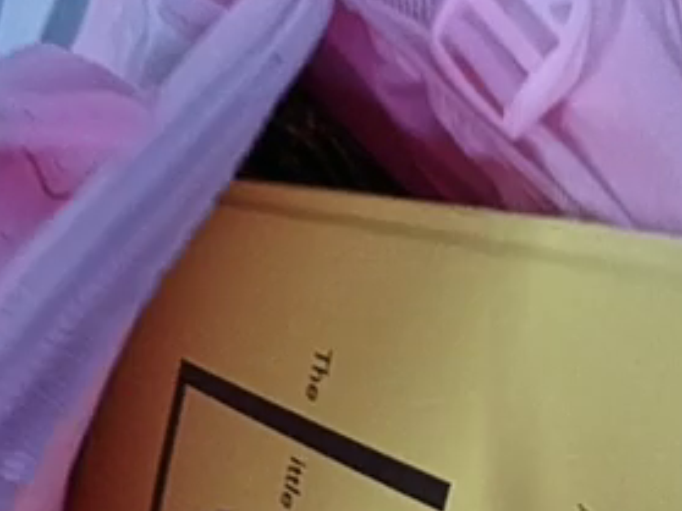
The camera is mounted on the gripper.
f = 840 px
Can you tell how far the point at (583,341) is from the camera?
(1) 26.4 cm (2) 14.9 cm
2
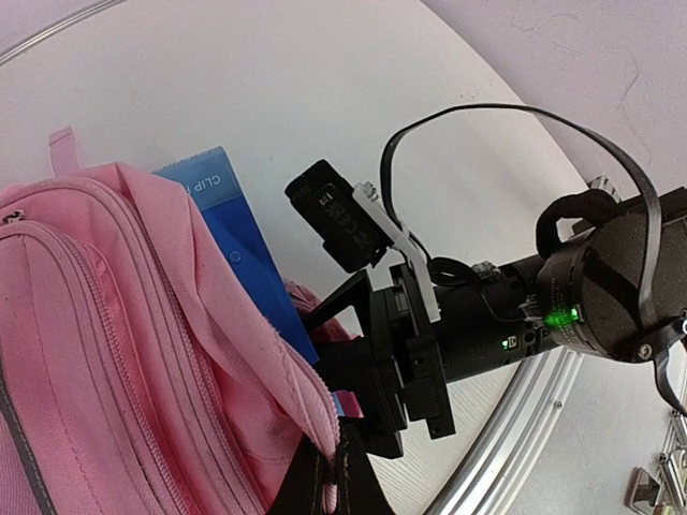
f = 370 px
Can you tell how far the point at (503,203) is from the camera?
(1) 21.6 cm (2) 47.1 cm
2
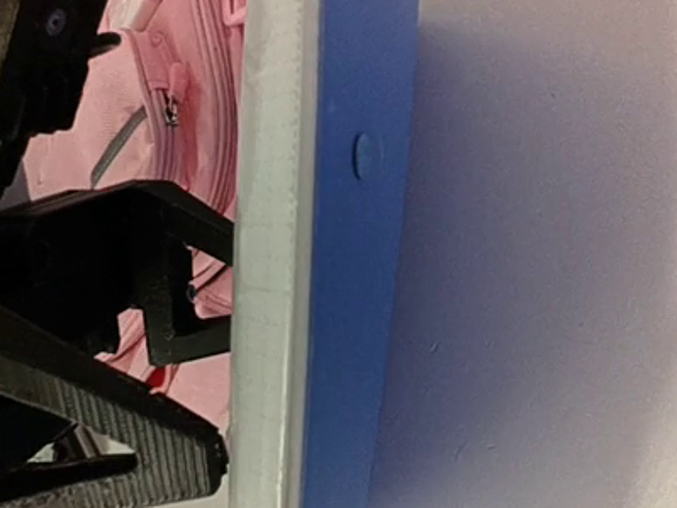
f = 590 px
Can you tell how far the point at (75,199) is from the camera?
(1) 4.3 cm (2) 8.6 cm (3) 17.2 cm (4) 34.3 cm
3
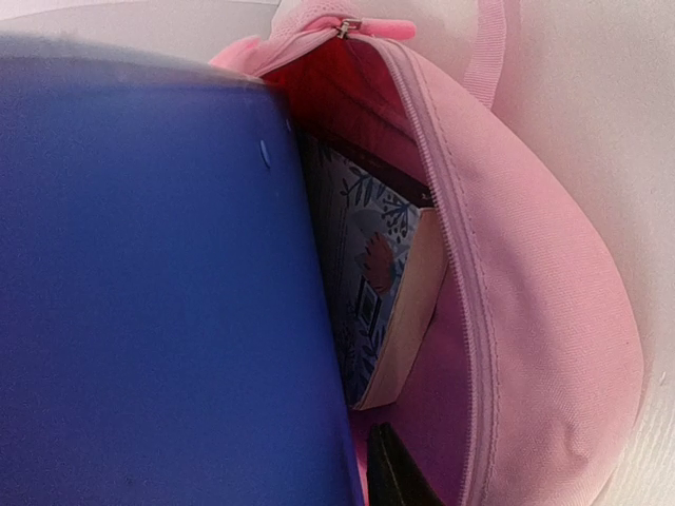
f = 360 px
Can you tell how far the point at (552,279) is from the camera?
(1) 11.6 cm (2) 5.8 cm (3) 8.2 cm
3
